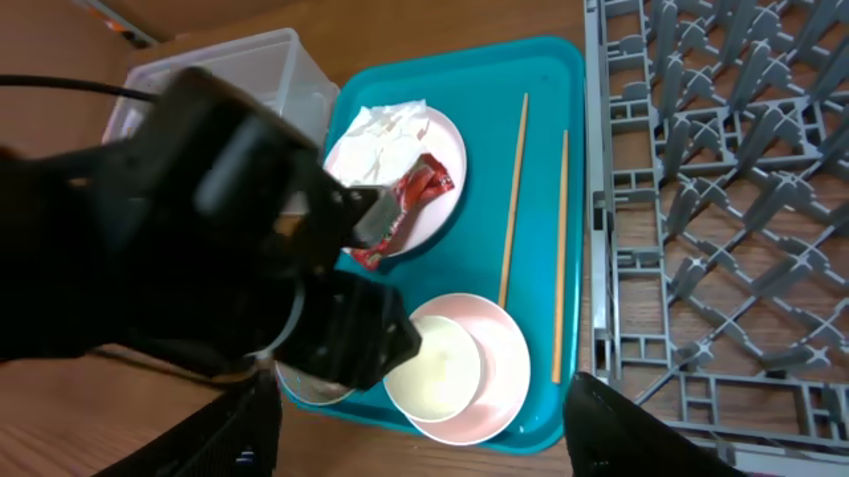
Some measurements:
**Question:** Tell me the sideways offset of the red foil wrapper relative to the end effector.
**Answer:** Right 3 mm.

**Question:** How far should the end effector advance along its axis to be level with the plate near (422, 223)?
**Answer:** 349 mm.

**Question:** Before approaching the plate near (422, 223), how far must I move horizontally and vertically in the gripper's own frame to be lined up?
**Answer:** Left 1 mm, down 105 mm.

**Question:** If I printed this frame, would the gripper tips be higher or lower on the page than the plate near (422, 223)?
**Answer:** Lower.

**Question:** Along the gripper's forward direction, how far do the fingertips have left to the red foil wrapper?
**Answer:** 359 mm.

